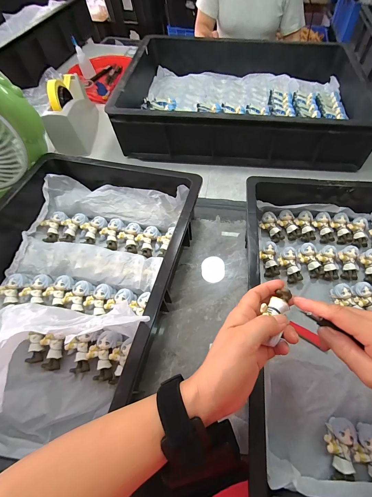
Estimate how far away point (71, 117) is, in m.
0.536
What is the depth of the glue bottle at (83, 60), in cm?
75.6
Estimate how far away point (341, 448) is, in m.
0.266
